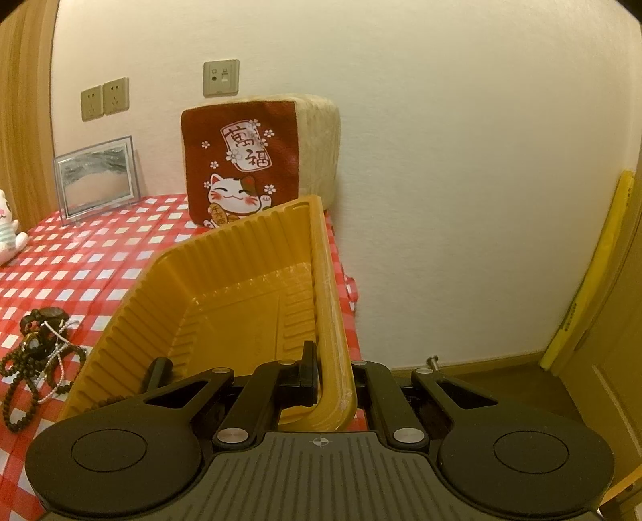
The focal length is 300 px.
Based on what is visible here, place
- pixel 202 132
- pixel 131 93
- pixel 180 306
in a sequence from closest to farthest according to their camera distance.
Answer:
pixel 180 306, pixel 202 132, pixel 131 93

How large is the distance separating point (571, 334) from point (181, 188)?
1.561m

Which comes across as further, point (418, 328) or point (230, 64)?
point (418, 328)

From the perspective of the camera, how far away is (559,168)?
0.668 meters

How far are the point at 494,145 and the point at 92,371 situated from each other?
0.893 m

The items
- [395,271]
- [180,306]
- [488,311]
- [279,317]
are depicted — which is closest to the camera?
[279,317]

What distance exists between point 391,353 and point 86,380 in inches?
38.62

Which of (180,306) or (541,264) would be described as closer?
(180,306)

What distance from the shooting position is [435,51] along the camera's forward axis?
51.7cm

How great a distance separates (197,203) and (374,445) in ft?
1.692

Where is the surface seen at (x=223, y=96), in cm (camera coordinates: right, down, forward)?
(-21.8, -40.6, 56.2)

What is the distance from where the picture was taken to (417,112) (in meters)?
0.605

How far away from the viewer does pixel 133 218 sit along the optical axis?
54.6 cm

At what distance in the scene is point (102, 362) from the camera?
175 mm

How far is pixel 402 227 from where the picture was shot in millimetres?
766

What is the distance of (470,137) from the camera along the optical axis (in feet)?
2.083

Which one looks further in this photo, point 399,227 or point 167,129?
point 399,227

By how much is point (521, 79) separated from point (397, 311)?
798 mm

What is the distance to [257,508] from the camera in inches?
1.39

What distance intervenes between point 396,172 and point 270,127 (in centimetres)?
40.5

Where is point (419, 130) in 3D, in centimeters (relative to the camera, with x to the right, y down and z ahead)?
(23.7, -35.0, 63.0)

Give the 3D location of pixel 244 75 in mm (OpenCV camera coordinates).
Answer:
(-167, -446, 540)

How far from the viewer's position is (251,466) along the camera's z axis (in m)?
0.045
